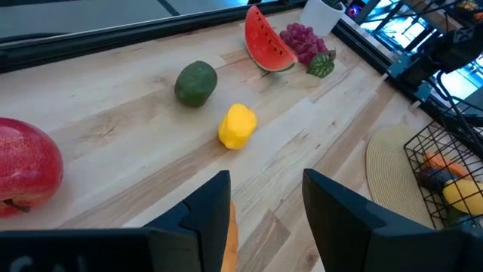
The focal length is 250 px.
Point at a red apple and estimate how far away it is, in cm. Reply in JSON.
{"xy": [31, 158], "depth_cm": 18.7}
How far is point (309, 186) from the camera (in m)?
0.096
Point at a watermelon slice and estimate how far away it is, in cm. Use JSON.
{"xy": [272, 55], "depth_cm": 43.7}
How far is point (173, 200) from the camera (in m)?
0.273
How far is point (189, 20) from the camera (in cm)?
44.7
